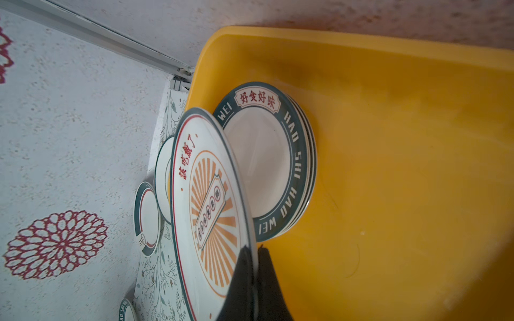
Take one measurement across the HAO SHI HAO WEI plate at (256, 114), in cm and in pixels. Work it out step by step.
Actual size ≈ 15.2 cm
Opposite edges: (246, 83), (292, 218)
Size in the image = √((292 − 246)² + (218 − 83)²) = 143 px
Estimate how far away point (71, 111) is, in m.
0.381
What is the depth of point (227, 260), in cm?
13.5
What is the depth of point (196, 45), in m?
0.294
